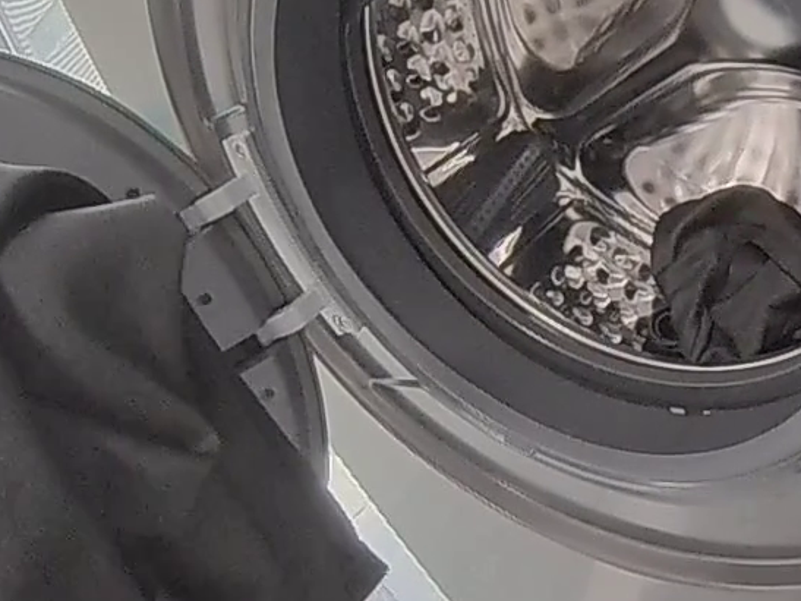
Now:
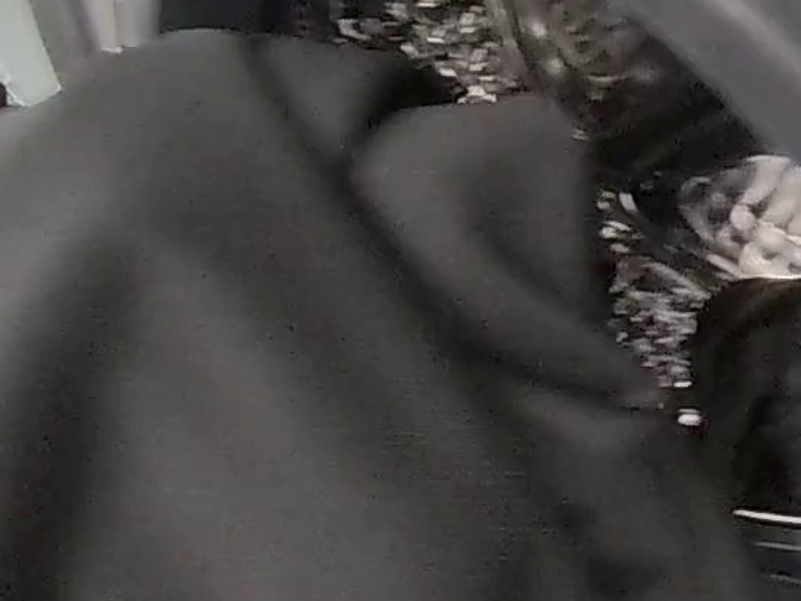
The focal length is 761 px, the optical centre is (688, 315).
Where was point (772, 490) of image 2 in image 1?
[724, 349]
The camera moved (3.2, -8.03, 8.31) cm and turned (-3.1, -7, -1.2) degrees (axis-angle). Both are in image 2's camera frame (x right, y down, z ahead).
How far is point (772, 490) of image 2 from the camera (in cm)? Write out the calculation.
Same point in image 1: (724, 349)
Lens distortion: small
Without the rotation = (724, 349) rotated by (3.1, 7, 1.2) degrees = (818, 310)
Shift in y = 310 - 490 = -180 px
Pixels from centre = 310 - 315 = -5 px
Depth = (focal length · move down - pixels from centre · move ahead) / shift = (761 · (-8.03) - (-5) · 8.31) / (-180) = (-6110.83 - (-41.55)) / (-180) = -6069.28 / (-180) = 33.7 cm
